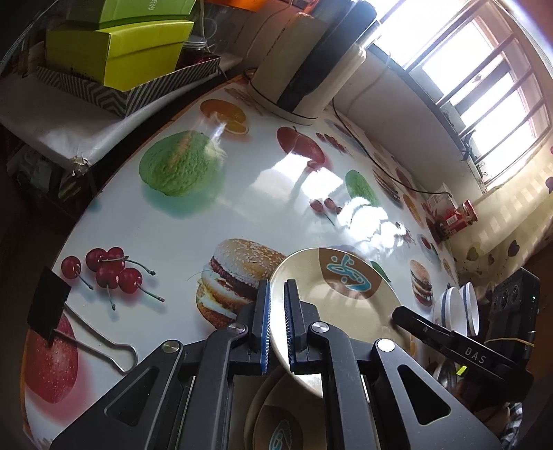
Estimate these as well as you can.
Depth estimate for the worktop at (x=242, y=208), please. No need to be exact. -> 8 inches
Report the depth value at the point at (x=191, y=294). No need to be exact. -> 5 inches
How far is the worktop at (x=242, y=208) away from the point at (x=276, y=192)? No need to be exact. -> 2 inches
the depth at the point at (x=309, y=227)? No need to be exact. -> 9 inches
